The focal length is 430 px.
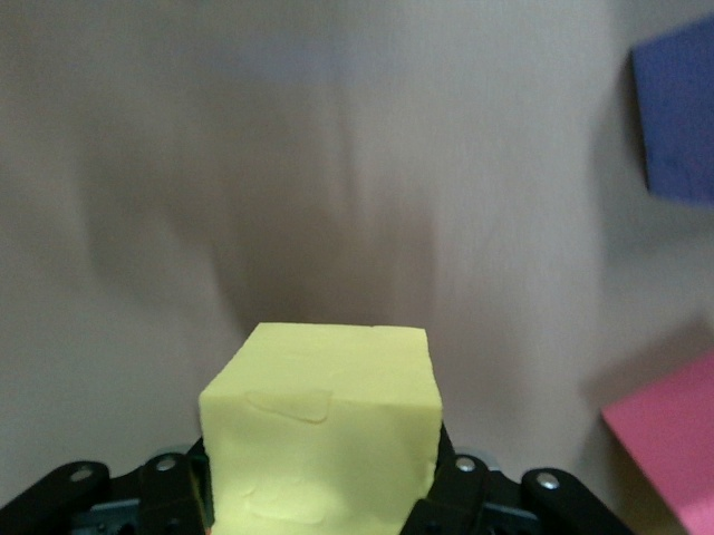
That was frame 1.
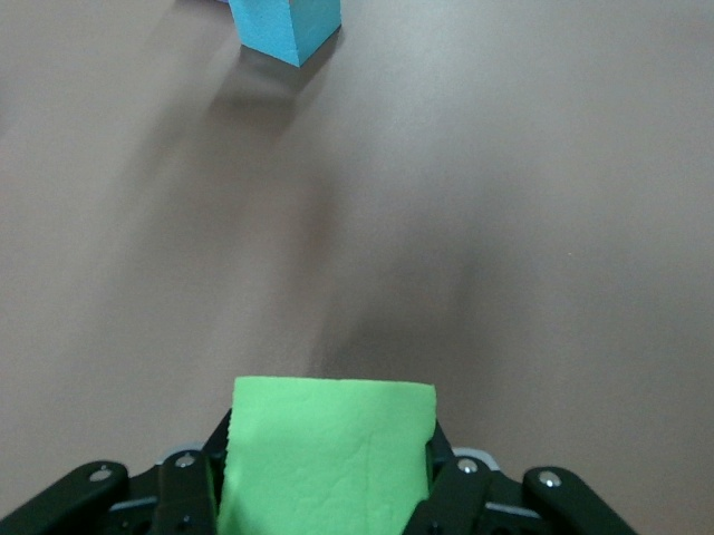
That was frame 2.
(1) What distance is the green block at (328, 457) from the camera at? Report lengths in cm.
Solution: ~11.9 centimeters
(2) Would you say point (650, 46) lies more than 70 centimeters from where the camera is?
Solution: no
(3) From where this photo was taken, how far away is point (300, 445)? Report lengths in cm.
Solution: ~12.0 centimeters
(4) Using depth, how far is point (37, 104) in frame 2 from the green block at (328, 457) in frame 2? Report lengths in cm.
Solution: ~35.7 centimeters
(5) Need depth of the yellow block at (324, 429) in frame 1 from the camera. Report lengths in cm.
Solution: ~10.7 centimeters
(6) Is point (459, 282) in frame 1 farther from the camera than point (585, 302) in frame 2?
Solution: no
